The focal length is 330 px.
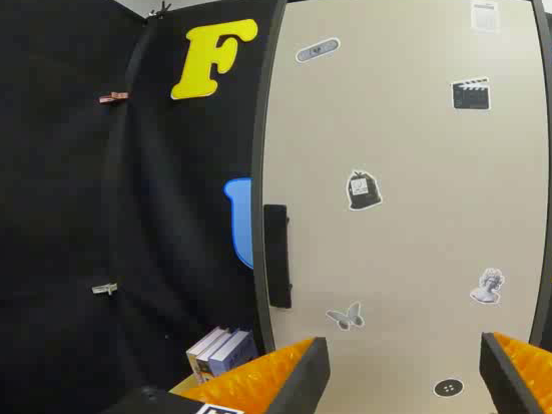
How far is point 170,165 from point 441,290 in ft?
3.100

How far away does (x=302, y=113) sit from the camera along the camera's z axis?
1.259 feet

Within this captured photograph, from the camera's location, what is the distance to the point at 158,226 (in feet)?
3.494

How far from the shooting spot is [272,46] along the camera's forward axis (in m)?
0.400

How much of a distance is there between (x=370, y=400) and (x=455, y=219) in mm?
325

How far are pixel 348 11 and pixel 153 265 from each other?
1.017m

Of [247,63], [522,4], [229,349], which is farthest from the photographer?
[247,63]

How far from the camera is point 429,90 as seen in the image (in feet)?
1.041

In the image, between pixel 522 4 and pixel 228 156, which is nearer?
pixel 522 4

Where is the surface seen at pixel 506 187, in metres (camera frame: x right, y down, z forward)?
(0.242, -0.024, 0.286)

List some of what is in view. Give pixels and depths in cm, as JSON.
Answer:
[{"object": "shoe cabinet", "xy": [408, 218], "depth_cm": 33.7}, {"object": "dark upright handle", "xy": [277, 254], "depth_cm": 40.3}]

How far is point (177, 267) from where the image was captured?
106.4 cm

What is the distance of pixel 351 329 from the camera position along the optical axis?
379 mm

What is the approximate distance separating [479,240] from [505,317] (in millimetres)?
119

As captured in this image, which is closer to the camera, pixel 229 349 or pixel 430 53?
pixel 430 53

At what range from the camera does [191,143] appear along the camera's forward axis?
3.370 feet

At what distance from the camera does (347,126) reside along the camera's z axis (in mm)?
361

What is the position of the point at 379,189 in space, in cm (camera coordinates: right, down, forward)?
(11.3, -2.2, 34.9)
